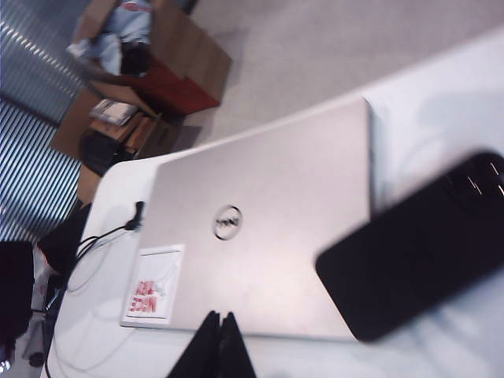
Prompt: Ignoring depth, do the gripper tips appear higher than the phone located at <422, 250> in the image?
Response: no

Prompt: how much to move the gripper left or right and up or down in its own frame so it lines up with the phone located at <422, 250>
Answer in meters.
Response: 0.127 m to the right, 0.093 m down

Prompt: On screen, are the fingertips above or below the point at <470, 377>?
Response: above

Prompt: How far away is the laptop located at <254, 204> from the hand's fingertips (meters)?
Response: 0.290 m

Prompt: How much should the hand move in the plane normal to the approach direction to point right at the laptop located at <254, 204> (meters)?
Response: 0.002 m to the right, 0.135 m down

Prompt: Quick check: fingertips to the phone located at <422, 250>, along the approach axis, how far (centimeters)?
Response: 14.0 cm

